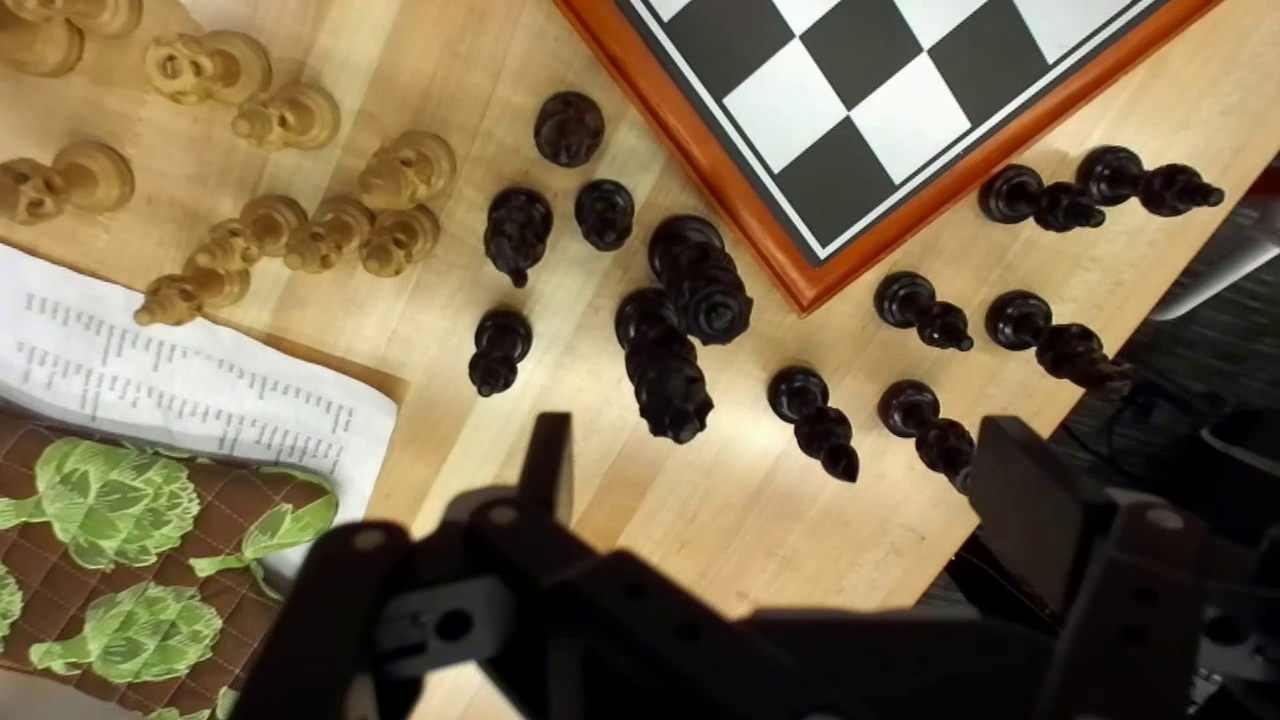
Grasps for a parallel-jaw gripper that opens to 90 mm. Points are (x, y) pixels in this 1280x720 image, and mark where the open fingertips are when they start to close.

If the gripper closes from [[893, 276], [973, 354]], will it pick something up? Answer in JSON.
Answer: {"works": true}

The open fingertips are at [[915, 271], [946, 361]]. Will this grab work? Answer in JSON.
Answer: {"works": true}

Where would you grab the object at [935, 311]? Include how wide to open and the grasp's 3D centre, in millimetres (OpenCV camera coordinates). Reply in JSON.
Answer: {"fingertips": [[932, 372], [937, 259]], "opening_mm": 55, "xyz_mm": [134, -19, 335]}

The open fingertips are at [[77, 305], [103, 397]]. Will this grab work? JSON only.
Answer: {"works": false, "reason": "misses"}

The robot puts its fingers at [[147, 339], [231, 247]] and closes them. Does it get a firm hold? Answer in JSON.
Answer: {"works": false, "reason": "blocked"}

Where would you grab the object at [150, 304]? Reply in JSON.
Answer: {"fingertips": [[138, 240], [236, 338]]}

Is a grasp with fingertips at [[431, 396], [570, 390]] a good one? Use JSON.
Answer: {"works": false, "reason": "slips"}

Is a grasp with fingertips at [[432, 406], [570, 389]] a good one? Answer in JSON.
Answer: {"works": false, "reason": "slips"}

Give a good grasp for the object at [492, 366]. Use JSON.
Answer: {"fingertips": [[447, 355], [542, 377]]}

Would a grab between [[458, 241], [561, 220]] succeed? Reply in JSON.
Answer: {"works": true}

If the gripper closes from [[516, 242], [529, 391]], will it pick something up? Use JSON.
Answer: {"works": false, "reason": "finger_hits_object"}

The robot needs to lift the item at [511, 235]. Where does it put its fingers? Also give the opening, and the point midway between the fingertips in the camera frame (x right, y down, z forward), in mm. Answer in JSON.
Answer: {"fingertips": [[469, 250], [555, 240]], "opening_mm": 34, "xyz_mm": [-51, -45, 290]}

